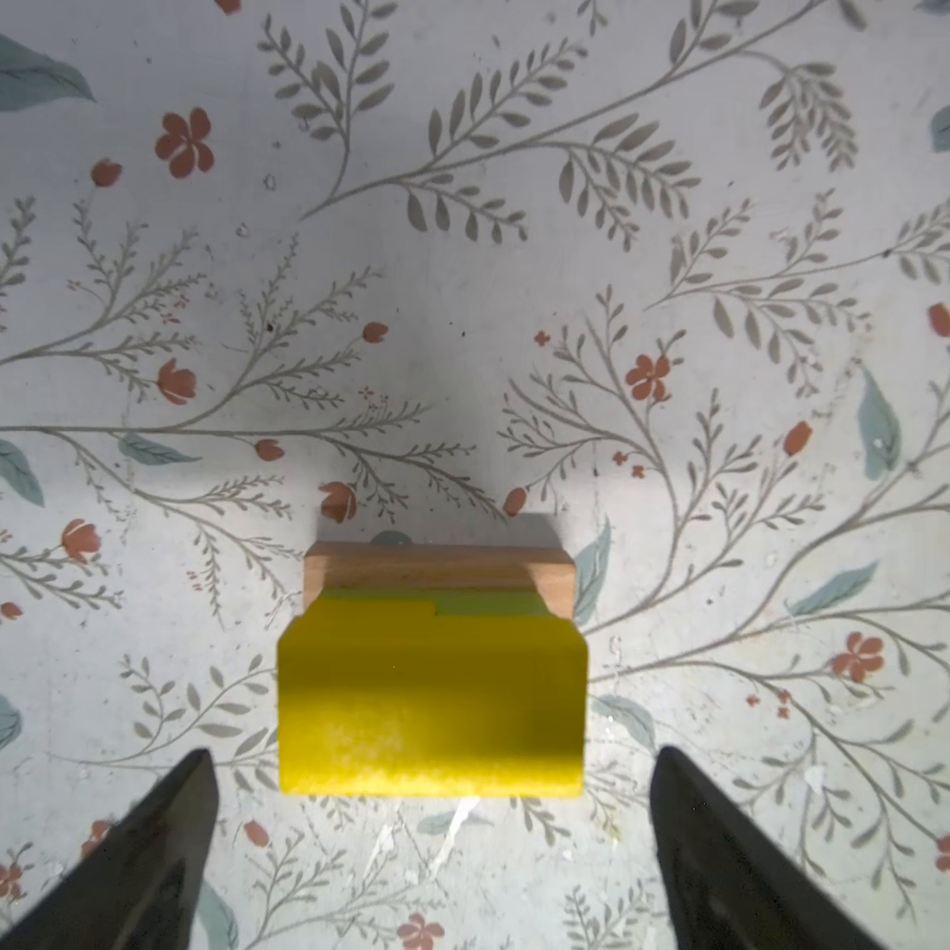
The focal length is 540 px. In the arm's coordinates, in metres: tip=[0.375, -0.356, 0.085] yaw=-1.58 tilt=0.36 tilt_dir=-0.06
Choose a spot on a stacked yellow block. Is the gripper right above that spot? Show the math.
Stacked yellow block: pixel (432, 707)
Where the gripper would land: (426, 754)
Gap right in the image ≈ 0.001 m
Gap up in the image ≈ 0.009 m
Image right, in the arm's axes = (cos(yaw), sin(yaw)) = (cos(-1.58), sin(-1.58)) = (-0.009, -1.000)
Image up, in the arm's axes = (-sin(yaw), cos(yaw)) = (1.000, -0.009)
Move = gap right * image right + gap up * image up = 0.001 * (-0.009, -1.000) + 0.009 * (1.000, -0.009) = (0.009, -0.001) m
Goal = tip + move = (0.375, -0.356) + (0.009, -0.001) = (0.384, -0.357) m
Distance to move = sqrt(0.009^2 + (-0.001)^2) = 0.009 m
Lined up (within 0.02 m)? 0.009 < 0.02, so yes
